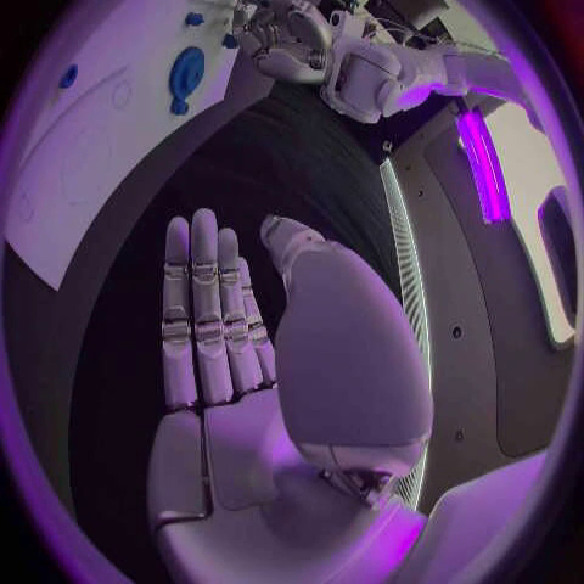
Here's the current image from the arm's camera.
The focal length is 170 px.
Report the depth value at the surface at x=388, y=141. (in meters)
1.894
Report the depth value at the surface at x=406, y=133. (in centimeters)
166.2
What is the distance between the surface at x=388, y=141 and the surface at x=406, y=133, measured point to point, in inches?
13.1
